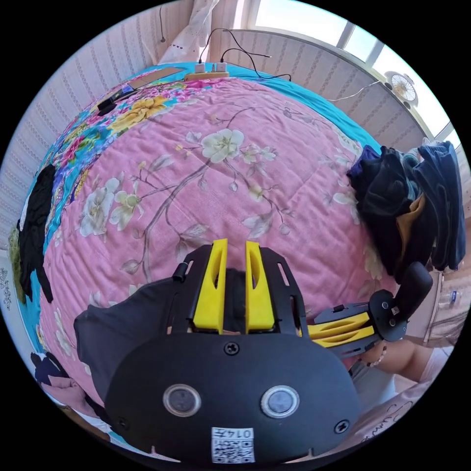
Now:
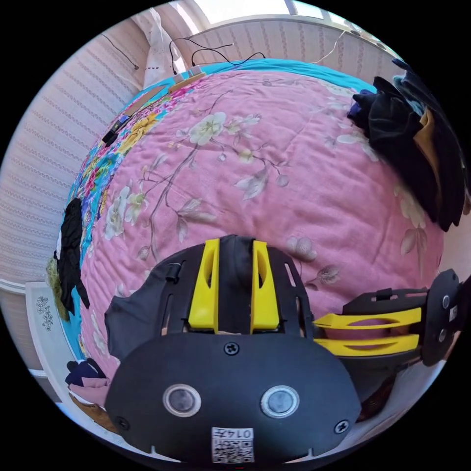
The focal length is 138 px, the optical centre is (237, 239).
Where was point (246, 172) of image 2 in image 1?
[253, 211]
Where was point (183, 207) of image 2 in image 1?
[186, 230]
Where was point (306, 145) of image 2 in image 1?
[309, 199]
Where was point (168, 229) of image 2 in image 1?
[165, 250]
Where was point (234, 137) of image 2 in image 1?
[249, 167]
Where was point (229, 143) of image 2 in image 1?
[242, 172]
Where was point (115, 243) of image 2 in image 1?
[93, 243]
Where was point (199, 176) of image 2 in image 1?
[208, 200]
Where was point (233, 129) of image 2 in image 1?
[249, 158]
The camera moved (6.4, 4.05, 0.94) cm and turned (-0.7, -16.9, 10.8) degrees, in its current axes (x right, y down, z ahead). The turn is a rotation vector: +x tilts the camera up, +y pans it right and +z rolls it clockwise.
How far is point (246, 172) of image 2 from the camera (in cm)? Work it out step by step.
In image 1: (253, 211)
Lens distortion: small
Without the rotation = (253, 211) rotated by (0.7, 16.9, -10.8) degrees = (290, 200)
Shift in x = 290 − 246 = 44 px
Pixels from centre = 290 − 237 = 53 px
Depth = (focal length × move right − pixels from centre × move ahead) ÷ shift = (138 × 6.4 − 53 × 0.94) ÷ 44 = (883.2 − 49.82) ÷ 44 = 833.38 ÷ 44 = 18.9 cm
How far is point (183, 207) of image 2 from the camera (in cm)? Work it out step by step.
In image 1: (186, 230)
Lens distortion: small
Without the rotation = (186, 230) rotated by (0.7, 16.9, -10.8) degrees = (228, 234)
Shift in x = 228 − 183 = 45 px
Pixels from centre = 228 − 237 = -9 px
Depth = (focal length × move right − pixels from centre × move ahead) ÷ shift = (138 × 6.4 − (-9) × 0.94) ÷ 45 = (883.2 − (-8.46)) ÷ 45 = 891.66 ÷ 45 = 19.8 cm
